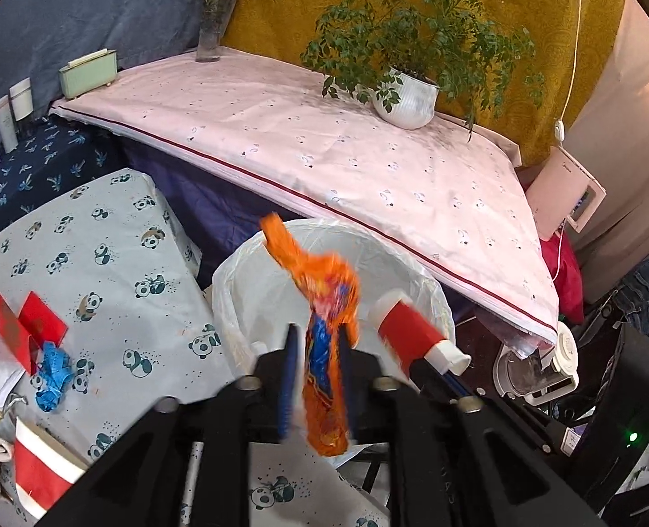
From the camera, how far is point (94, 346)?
0.184 metres.
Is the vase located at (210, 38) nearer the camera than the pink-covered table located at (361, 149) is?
No.
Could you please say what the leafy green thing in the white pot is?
a plant
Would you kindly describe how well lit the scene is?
The scene is brightly and fairly evenly lit.
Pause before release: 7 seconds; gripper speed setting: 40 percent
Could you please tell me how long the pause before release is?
7 seconds
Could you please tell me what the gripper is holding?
an orange crumpled wrapper
